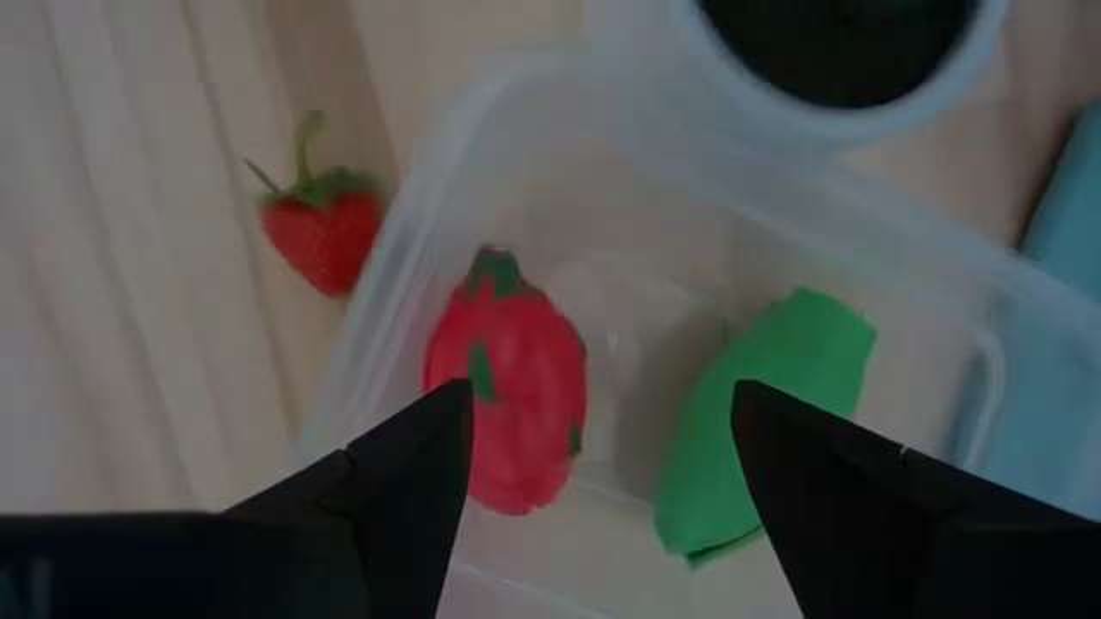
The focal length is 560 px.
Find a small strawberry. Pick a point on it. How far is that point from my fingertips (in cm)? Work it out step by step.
Where the fingertips would meet: at (605, 411), depth ≈ 11.0 cm
Small strawberry: at (322, 215), depth ≈ 15.7 cm
Ahead = object depth - fingertip depth = 15.7 - 11.0 = 4.7 cm
Right of the fingertips ≈ -7.6 cm
Down from the fingertips ≈ -4.7 cm
Total distance = sqrt(ahead^2 + right^2 + down^2) = sqrt(4.7^2 + (-7.6)^2 + (-4.7)^2) = 10.1 cm
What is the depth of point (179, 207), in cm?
16.6
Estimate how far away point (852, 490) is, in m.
0.070
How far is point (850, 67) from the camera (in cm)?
13.3
